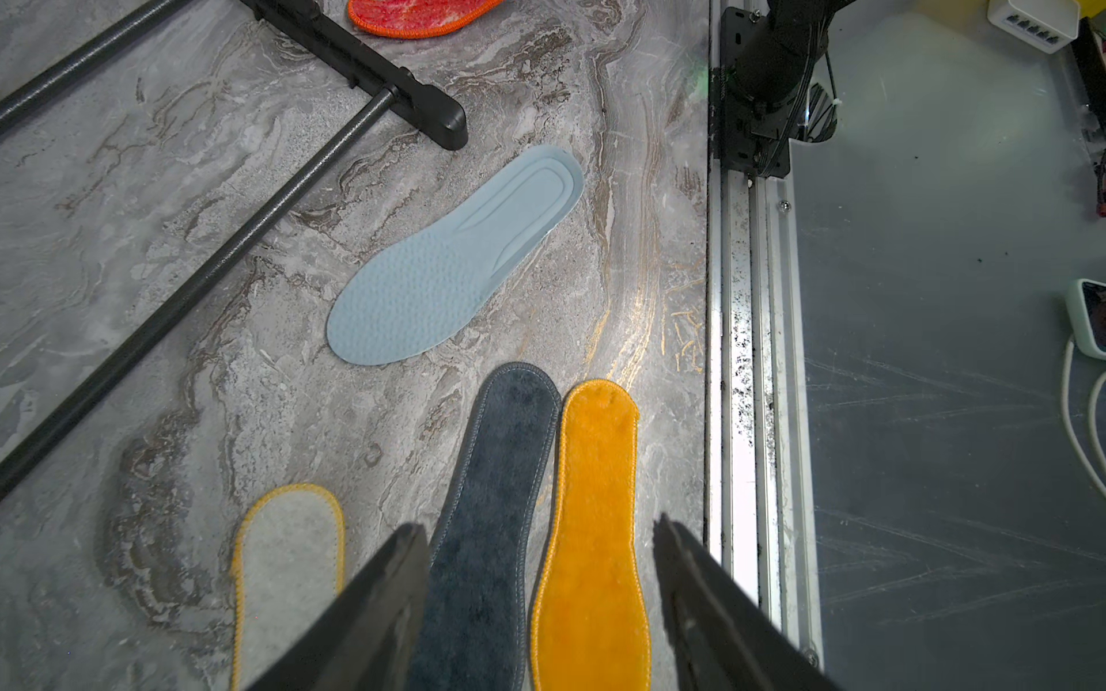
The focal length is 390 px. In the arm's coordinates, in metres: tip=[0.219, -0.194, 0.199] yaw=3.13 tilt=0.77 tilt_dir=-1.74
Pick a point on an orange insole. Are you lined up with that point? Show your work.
Orange insole: at (594, 525)
Spot straight below the gripper: (507, 485)
Offset right in the image ≈ 0.063 m
Offset up in the image ≈ -0.026 m
Image right, in the arm's axes = (cos(yaw), sin(yaw)) = (cos(3.13), sin(3.13)) = (-1.000, 0.012)
Image up, in the arm's axes = (-sin(yaw), cos(yaw)) = (-0.012, -1.000)
Move = offset right × image right + offset up × image up = 0.063 × (-1.000, 0.012) + (-0.026) × (-0.012, -1.000) = (-0.063, 0.027) m
Goal = tip + move = (0.219, -0.194) + (-0.063, 0.027) = (0.156, -0.167) m
Length of the move = √((-0.063)² + 0.027²) = 0.069 m
Lined up (within 0.02 m)? 0.069 ≥ 0.02, so no
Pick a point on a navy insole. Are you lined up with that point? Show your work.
Navy insole: at (485, 539)
Spot straight below the gripper: (507, 485)
Offset right in the image ≈ -0.014 m
Offset up in the image ≈ -0.032 m
Image right, in the arm's axes = (cos(yaw), sin(yaw)) = (cos(3.13), sin(3.13)) = (-1.000, 0.012)
Image up, in the arm's axes = (-sin(yaw), cos(yaw)) = (-0.012, -1.000)
Move = offset right × image right + offset up × image up = -0.014 × (-1.000, 0.012) + (-0.032) × (-0.012, -1.000) = (0.014, 0.032) m
Goal = tip + move = (0.219, -0.194) + (0.014, 0.032) = (0.233, -0.162) m
Length of the move = √(0.014² + 0.032²) = 0.035 m
Lined up (within 0.02 m)? 0.035 ≥ 0.02, so no
